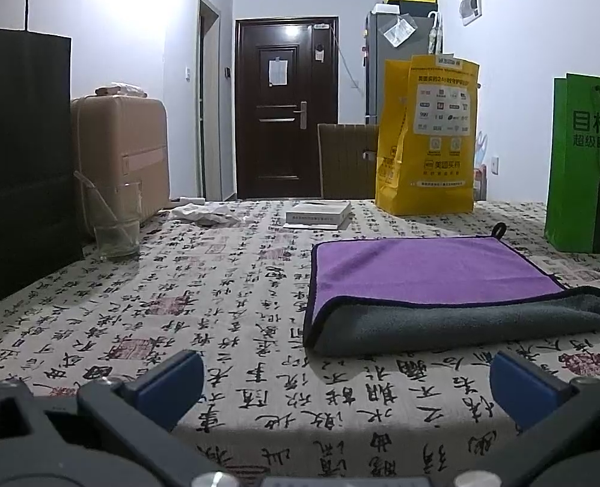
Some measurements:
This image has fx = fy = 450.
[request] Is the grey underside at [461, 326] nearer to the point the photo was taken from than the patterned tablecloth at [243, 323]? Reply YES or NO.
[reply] YES
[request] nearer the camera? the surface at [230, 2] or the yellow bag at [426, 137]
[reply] yellow bag at [426, 137]
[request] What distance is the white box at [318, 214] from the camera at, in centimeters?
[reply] 77.7
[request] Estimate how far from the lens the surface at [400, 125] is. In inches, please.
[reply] 33.8
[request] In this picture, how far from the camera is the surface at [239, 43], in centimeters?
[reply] 490.8
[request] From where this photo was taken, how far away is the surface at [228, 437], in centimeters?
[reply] 26.4
